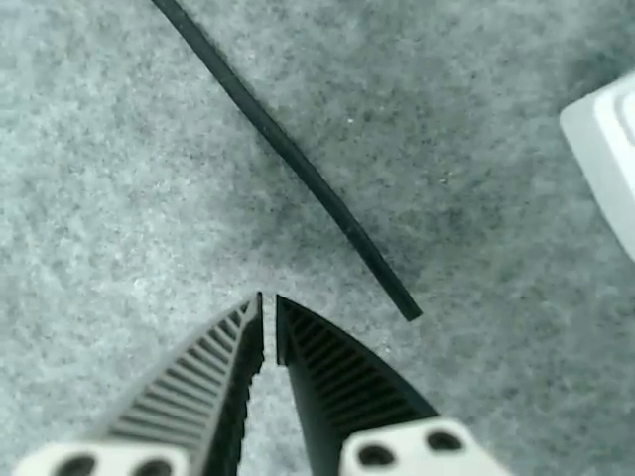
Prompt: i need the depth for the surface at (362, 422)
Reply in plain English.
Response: The camera sees the surface at (362, 422) at a depth of 8.2 centimetres.

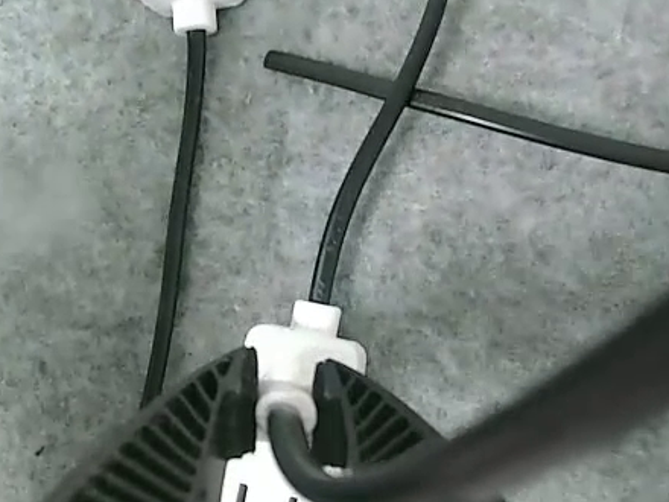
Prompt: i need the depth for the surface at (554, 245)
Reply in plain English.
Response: The camera sees the surface at (554, 245) at a depth of 16.8 centimetres.

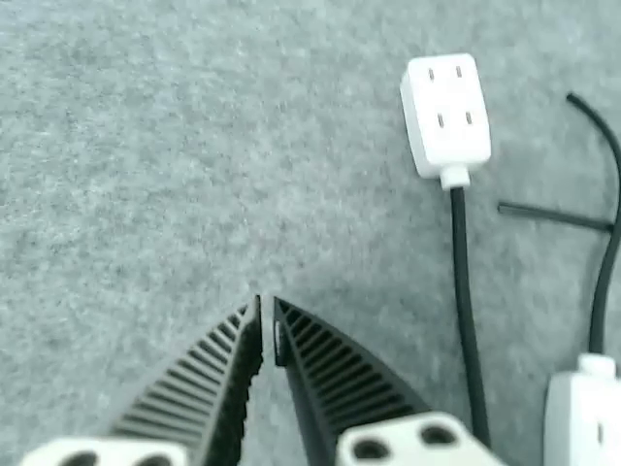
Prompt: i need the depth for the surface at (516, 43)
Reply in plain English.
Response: The camera sees the surface at (516, 43) at a depth of 17.4 centimetres.

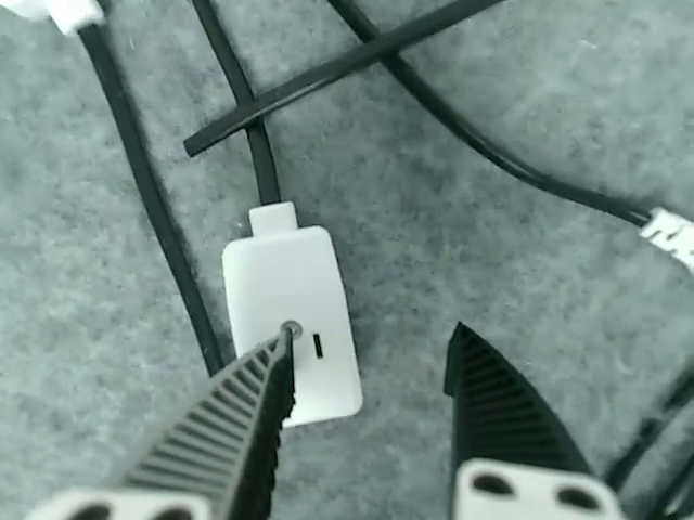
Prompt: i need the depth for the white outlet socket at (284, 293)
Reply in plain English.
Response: The camera sees the white outlet socket at (284, 293) at a depth of 12.8 centimetres.

